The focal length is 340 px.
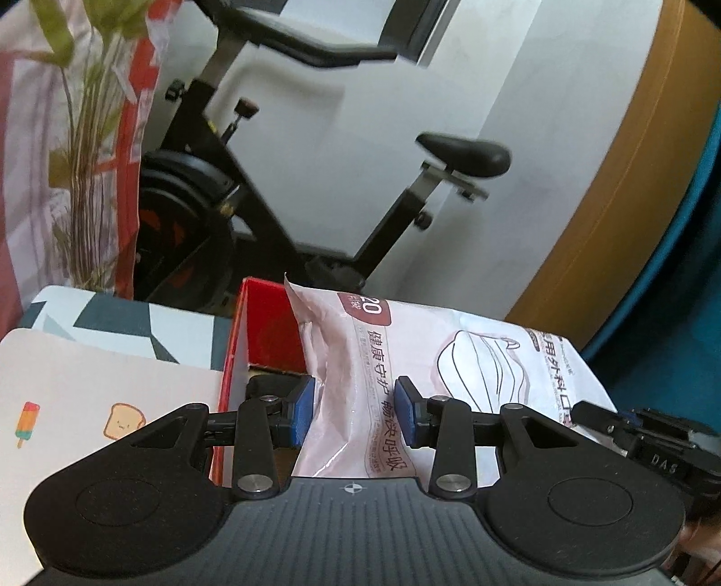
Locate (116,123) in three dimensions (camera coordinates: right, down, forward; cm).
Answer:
(-38.5, -29.3, 38.5)

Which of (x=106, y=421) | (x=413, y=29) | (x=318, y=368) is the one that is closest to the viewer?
(x=318, y=368)

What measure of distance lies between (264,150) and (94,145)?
64.7cm

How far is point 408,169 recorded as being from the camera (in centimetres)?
105.2

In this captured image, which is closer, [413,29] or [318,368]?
[318,368]

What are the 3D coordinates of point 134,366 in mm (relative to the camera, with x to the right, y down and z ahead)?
(-245, 69, 313)

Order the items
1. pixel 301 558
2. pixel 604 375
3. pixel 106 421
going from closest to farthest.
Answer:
pixel 301 558 → pixel 106 421 → pixel 604 375

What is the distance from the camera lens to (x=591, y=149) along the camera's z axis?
561 millimetres

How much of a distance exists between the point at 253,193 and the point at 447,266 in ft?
2.13

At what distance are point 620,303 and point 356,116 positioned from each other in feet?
3.13

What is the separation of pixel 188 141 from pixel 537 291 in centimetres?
86.7

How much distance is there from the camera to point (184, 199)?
69.6 centimetres

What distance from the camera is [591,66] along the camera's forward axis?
0.53 meters

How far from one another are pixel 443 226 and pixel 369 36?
72.6cm

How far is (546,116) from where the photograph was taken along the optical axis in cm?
70.3

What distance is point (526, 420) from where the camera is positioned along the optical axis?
87mm

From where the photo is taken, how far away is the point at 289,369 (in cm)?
38.0

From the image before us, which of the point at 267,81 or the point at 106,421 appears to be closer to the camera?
the point at 106,421

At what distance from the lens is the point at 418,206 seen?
0.83m

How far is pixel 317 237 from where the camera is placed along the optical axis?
1.15m

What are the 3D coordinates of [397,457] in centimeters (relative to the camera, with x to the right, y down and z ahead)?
(2.0, 7.0, 14.2)

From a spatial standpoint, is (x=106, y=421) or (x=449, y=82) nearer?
(x=106, y=421)

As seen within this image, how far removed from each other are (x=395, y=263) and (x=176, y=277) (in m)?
0.79
